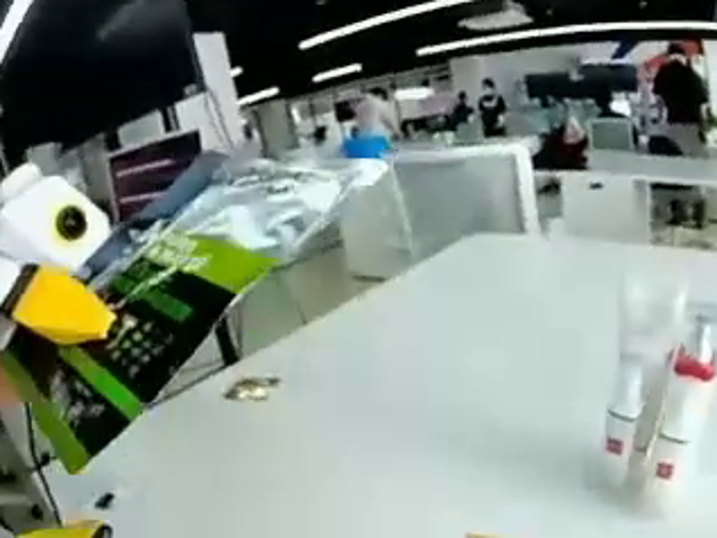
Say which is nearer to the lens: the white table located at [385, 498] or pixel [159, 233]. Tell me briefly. Pixel [159, 233] is closer.
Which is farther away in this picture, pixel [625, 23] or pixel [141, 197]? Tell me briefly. Pixel [625, 23], it's more distant.
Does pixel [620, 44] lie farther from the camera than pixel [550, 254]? Yes
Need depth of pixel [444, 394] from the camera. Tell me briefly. The camera is 54.1 cm from pixel [444, 394].
